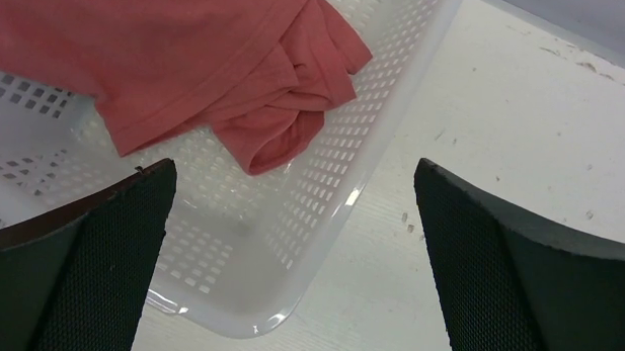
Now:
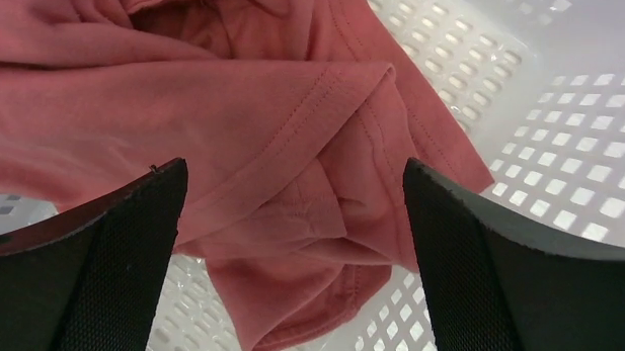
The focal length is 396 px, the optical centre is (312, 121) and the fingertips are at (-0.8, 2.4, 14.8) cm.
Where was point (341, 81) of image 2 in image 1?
out of view
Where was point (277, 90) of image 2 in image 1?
[258, 0]
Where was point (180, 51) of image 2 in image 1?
out of view
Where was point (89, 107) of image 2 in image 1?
[165, 7]
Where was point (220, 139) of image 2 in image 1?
[230, 28]
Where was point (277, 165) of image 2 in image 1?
[260, 43]
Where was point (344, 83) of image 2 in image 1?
out of view
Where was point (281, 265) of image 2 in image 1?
[260, 117]
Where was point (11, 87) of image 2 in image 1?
out of view
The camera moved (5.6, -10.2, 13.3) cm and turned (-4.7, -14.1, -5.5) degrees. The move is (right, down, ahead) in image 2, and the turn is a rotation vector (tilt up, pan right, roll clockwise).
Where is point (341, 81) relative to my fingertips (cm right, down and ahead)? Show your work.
In image 1: out of view, so can't triangulate
Depth by eye ~ 15.6 cm
Right of the camera = (x - centre x) * depth / focal length = (341 - 312) * 15.6 / 396 = 1.1 cm
Down from the camera = (y - centre y) * depth / focal length = (81 - 121) * 15.6 / 396 = -1.6 cm
From the fingertips = (right, down, depth) - fingertips = (1.1, -1.6, 15.6) - (-0.8, 2.4, 14.8) = (1.9, -4.0, 0.8) cm
Would closing now pinch that exact spot? no
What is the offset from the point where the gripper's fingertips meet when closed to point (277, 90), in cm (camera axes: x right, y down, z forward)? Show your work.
In image 1: (258, 0)
Lens distortion: small
Corrected for the turn = (258, 0) rotated by (4.7, 14.1, 5.5) degrees = (370, -37)
Shift in y = -37 - 90 = -127 px
Pixels from centre = -37 - 121 = -158 px
Depth = (focal length * move down - pixels from centre * move ahead) / shift = (396 * (-10.2) - (-158) * 13.3) / (-127) = (-4039.2 - (-2101.4)) / (-127) = -1937.8 / (-127) = 15.3 cm
Right of the camera = (x - centre x) * depth / focal length = (277 - 312) * 15.3 / 396 = -1.4 cm
Down from the camera = (y - centre y) * depth / focal length = (90 - 121) * 15.3 / 396 = -1.2 cm
From the fingertips = (right, down, depth) - fingertips = (-1.4, -1.2, 15.3) - (-0.8, 2.4, 14.8) = (-0.6, -3.6, 0.5) cm
Would closing now pinch that exact spot? no
